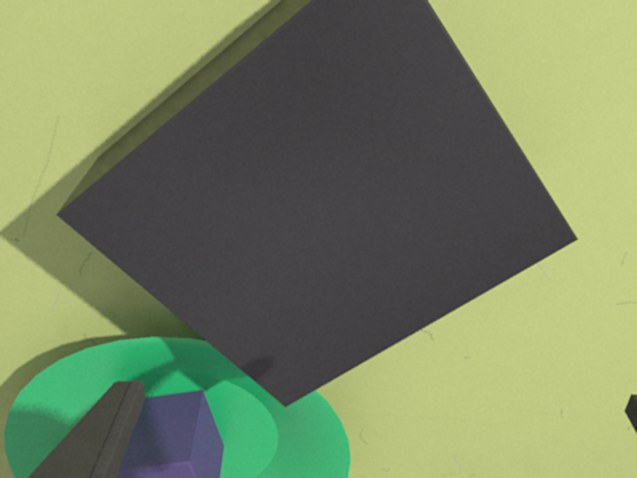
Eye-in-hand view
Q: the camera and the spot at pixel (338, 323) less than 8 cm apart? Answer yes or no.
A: no
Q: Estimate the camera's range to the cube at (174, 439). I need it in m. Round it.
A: 0.23 m
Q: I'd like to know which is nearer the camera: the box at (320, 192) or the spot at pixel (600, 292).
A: the box at (320, 192)
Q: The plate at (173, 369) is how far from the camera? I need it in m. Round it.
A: 0.24 m
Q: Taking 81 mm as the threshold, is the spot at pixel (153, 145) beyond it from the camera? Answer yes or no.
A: yes
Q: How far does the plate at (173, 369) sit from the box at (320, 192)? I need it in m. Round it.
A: 0.12 m
